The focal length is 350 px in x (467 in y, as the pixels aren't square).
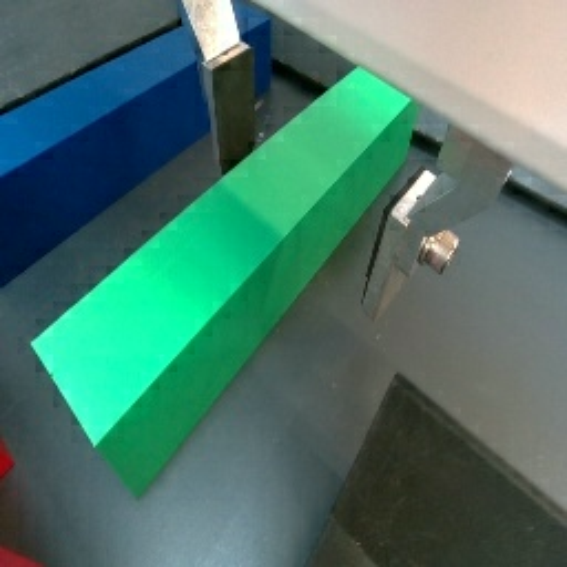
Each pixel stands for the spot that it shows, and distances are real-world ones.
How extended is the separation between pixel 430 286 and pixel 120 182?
0.169m

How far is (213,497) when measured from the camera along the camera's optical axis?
0.389 ft

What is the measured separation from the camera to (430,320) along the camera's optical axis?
0.156 metres

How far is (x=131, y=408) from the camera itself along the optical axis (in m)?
0.096

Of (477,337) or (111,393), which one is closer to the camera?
(111,393)

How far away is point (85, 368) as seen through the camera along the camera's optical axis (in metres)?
0.100

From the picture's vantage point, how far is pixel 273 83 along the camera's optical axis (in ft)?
0.869

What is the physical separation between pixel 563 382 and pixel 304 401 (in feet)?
0.353

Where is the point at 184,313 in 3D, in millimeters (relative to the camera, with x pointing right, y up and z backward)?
(-29, -7, -111)

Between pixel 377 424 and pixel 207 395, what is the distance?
62 mm

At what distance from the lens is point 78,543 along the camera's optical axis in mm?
111

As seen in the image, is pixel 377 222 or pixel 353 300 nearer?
pixel 353 300

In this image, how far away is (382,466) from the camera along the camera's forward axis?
10.1 centimetres

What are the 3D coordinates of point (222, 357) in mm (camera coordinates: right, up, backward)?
(-20, -20, -127)

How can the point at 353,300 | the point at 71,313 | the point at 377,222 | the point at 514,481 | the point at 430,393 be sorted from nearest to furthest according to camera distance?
the point at 514,481
the point at 71,313
the point at 430,393
the point at 353,300
the point at 377,222

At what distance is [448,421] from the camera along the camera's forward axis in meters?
0.093

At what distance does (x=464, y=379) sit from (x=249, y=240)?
0.097 m

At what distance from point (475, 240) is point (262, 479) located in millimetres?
143

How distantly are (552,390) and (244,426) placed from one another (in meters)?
0.125

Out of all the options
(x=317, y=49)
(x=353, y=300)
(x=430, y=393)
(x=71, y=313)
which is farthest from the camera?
(x=317, y=49)

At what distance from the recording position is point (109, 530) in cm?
11.3

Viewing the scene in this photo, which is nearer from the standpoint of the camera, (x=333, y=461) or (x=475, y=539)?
(x=475, y=539)

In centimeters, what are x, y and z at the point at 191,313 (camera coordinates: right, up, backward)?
(-2.7, -0.7, -11.1)
